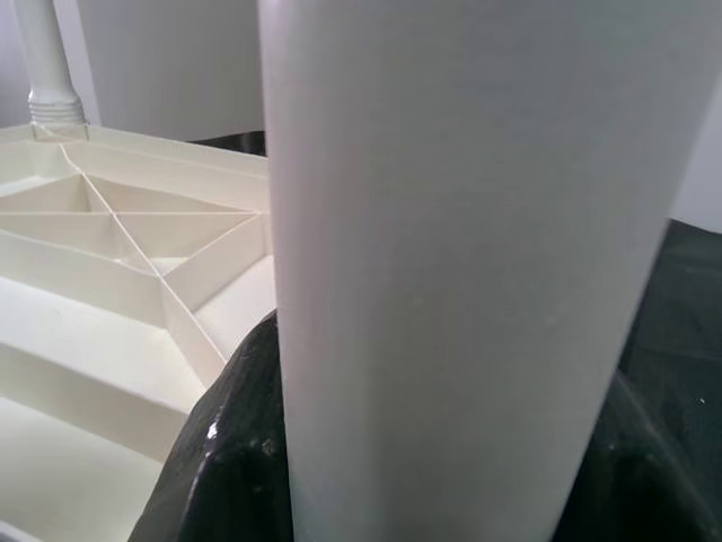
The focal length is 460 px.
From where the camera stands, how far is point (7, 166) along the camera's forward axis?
391 mm

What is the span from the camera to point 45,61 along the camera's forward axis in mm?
438

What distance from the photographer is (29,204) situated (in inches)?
13.30

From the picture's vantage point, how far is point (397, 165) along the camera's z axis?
0.051 meters

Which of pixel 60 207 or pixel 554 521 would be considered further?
pixel 60 207

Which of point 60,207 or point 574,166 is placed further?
point 60,207

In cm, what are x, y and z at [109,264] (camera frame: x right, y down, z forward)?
(-14.7, -0.1, 26.5)

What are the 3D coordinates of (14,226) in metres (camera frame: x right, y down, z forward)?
(-0.228, -0.027, 0.297)

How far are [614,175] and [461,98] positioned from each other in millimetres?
19

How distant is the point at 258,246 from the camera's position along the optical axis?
12.84 inches

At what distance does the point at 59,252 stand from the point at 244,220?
0.112 meters

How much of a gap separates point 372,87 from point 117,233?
0.312 metres

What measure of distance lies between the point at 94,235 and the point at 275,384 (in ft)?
1.007

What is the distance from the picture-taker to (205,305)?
27.9 cm

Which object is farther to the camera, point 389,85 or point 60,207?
point 60,207

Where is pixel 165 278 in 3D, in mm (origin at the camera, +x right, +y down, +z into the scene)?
(-109, 6, 252)

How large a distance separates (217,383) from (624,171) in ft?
0.197

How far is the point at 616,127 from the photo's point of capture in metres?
0.048

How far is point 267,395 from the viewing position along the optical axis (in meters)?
0.062

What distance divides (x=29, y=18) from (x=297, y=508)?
52.6 centimetres

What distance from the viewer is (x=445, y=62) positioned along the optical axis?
46mm
